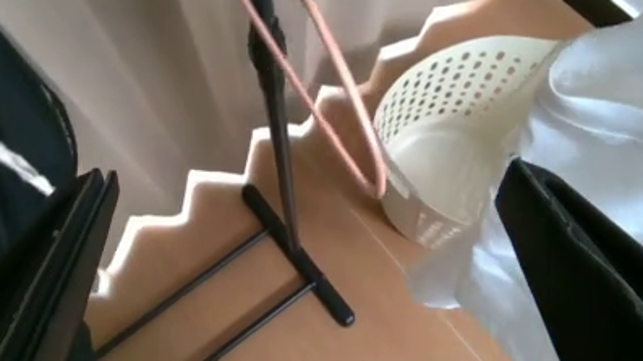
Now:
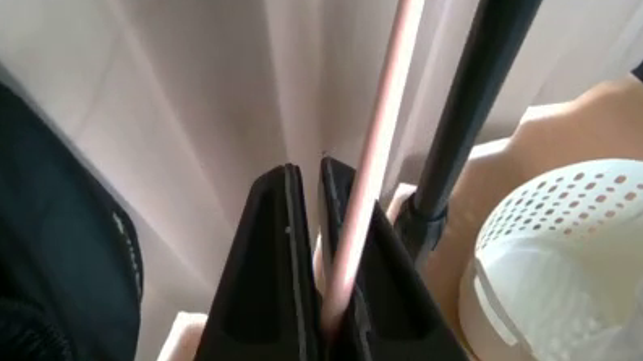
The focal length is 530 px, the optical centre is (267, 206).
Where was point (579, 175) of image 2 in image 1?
[465, 55]
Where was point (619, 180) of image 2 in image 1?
[499, 56]
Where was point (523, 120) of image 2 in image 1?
[431, 20]
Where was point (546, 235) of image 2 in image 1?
[451, 118]
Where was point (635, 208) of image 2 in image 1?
[516, 81]
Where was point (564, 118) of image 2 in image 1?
[469, 17]
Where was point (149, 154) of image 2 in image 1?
[71, 45]
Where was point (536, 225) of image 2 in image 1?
[441, 109]
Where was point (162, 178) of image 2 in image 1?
[87, 70]
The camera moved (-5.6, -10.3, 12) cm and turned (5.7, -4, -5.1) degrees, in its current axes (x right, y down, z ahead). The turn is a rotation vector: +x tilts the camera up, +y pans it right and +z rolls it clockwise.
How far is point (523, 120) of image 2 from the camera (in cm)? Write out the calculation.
Match in image 1: (431, 20)
Lens distortion: small
With the camera's turn undone = (431, 20) rotated by (-5.7, 4, 5.1) degrees = (481, 90)
Parallax in x = 481 - 523 = -42 px
Pixels from centre = 481 - 267 = 214 px
Depth = (focal length * move right - pixels from centre * move ahead) / parallax = (530 * (-5.6) - 214 * 12) / (-42) = (-2968 - 2568) / (-42) = -5536 / (-42) = 131.8 cm
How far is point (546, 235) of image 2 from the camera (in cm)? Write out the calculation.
Match in image 1: (451, 118)
Lens distortion: small
With the camera's turn undone = (451, 118) rotated by (-5.7, 4, 5.1) degrees = (496, 188)
Parallax in x = 496 - 546 = -50 px
Pixels from centre = 496 - 267 = 229 px
Depth = (focal length * move right - pixels from centre * move ahead) / parallax = (530 * (-5.6) - 229 * 12) / (-50) = (-2968 - 2748) / (-50) = -5716 / (-50) = 114.3 cm
